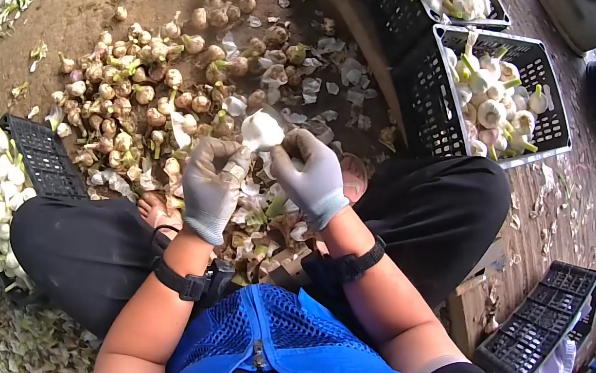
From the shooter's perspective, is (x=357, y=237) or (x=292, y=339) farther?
(x=357, y=237)

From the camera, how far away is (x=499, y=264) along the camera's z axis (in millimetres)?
719

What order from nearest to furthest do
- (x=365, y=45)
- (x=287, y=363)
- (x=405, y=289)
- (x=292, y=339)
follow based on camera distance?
(x=287, y=363), (x=292, y=339), (x=405, y=289), (x=365, y=45)

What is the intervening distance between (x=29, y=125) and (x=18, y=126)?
0.178 ft

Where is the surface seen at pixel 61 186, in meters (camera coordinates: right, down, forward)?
(-0.587, 0.014, 0.577)

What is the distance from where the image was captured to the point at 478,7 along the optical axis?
0.465 metres

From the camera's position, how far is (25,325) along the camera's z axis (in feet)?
1.594

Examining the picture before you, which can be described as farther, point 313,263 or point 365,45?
point 365,45

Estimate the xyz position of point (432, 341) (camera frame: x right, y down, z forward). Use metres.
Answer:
(0.170, 0.191, 0.304)

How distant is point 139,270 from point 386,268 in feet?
1.094

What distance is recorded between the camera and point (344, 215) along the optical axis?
383 mm

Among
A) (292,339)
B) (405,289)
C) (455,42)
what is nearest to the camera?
(292,339)

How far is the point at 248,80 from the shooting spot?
74.7 centimetres

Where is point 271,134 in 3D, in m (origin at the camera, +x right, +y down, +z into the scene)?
(-0.033, -0.065, 0.370)

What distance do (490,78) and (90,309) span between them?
0.831 meters

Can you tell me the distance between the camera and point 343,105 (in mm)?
787

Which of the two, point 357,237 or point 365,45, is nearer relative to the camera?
point 357,237

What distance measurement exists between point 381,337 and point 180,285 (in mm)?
270

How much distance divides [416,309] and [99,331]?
42.3cm

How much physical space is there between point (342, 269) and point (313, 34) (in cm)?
69.0

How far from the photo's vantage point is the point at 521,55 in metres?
0.616

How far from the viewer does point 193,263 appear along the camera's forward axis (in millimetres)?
333

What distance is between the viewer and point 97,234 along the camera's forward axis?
0.338 metres
